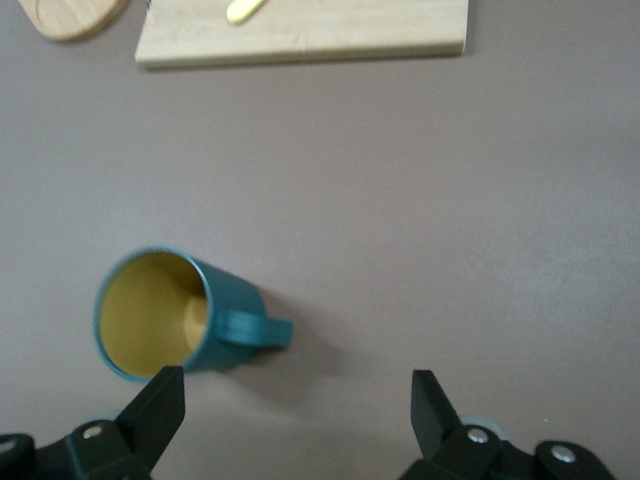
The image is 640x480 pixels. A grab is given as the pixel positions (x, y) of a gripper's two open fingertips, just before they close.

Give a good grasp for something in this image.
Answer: [[148, 384], [221, 263]]

